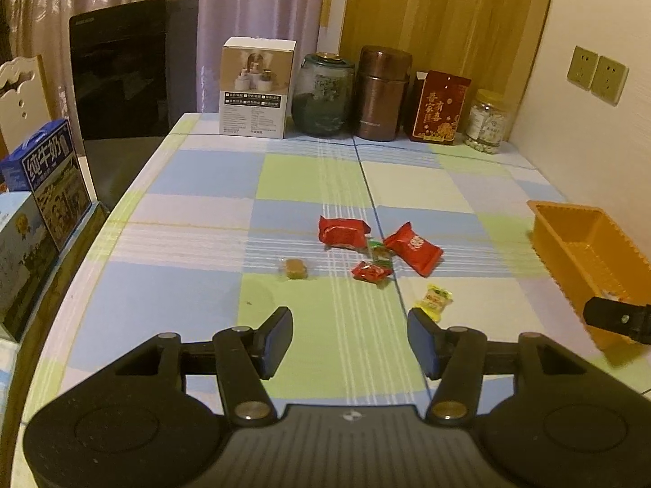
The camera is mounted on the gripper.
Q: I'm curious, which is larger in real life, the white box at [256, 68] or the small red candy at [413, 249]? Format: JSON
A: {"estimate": "white box"}
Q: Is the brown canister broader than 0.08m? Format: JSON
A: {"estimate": true}
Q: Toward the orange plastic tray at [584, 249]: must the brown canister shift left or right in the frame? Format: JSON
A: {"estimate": "right"}
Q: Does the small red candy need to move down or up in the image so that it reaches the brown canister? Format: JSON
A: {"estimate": "up"}
